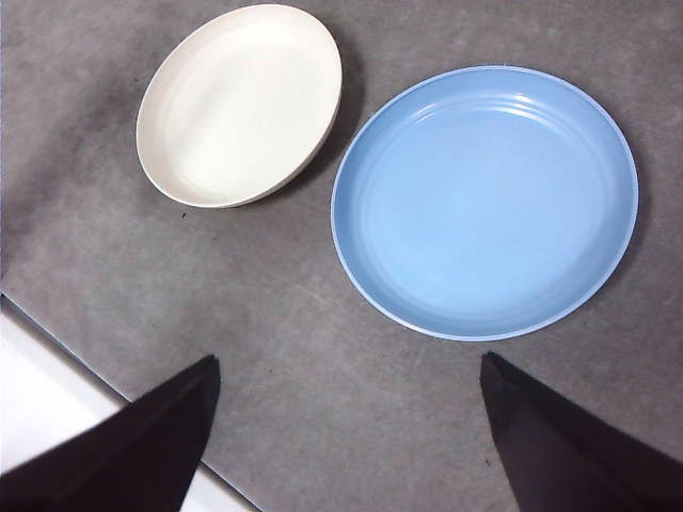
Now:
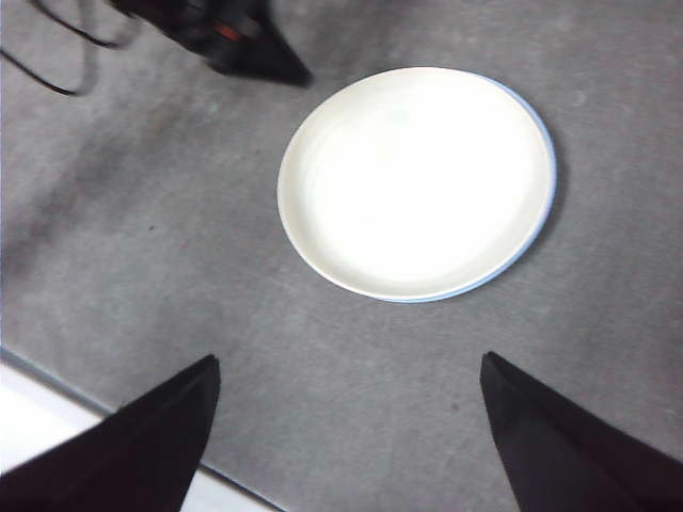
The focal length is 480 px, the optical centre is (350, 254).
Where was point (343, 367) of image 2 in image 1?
[368, 396]
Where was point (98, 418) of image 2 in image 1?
[116, 409]
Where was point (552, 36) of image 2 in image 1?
[651, 36]
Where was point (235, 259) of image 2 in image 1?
[266, 261]
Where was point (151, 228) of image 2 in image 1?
[183, 215]
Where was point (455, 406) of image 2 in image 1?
[487, 461]
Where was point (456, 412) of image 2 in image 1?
[488, 468]
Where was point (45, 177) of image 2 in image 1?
[82, 147]
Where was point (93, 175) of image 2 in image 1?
[129, 150]
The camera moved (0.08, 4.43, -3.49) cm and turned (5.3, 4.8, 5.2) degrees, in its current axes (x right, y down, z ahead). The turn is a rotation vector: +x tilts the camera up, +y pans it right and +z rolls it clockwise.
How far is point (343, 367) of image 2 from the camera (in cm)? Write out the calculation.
Same point in image 1: (368, 396)
Lens distortion: small
Without the rotation = (368, 396) rotated by (-5.3, -4.8, -5.2) degrees = (343, 445)
Parallax in y = 445 - 367 = 78 px
Pixels from centre = 445 - 254 = 191 px
Depth = (focal length * move down - pixels from centre * move ahead) / parallax = (480 * 4.43 - 191 * (-3.49)) / 78 = (2126.4 - (-666.59)) / 78 = 2792.99 / 78 = 35.8 cm
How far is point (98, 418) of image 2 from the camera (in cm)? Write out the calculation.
Same point in image 1: (116, 409)
Lens distortion: small
Without the rotation = (116, 409) rotated by (-5.3, -4.8, -5.2) degrees = (72, 493)
Parallax in y = 493 - 418 = 75 px
Pixels from centre = 493 - 254 = 239 px
Depth = (focal length * move down - pixels from centre * move ahead) / parallax = (480 * 4.43 - 239 * (-3.49)) / 75 = (2126.4 - (-834.11)) / 75 = 2960.51 / 75 = 39.5 cm
